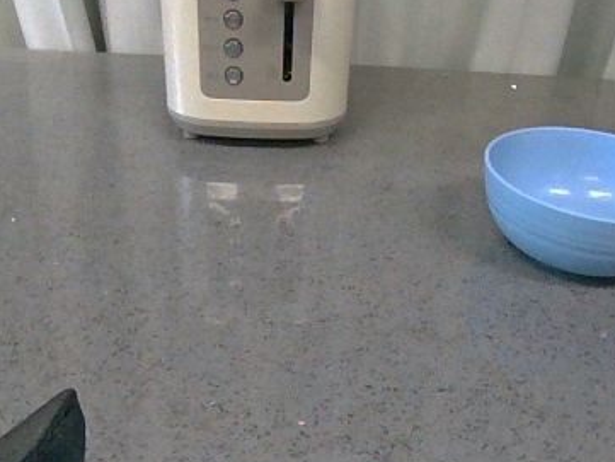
Need depth of point (5, 173) from the camera. Round it. Don't use digits. Fifty-one centimetres.
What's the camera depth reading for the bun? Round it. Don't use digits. Bun not found.
Estimate the camera's range to the blue bowl. Round it. Don't use digits. Forty-six centimetres.
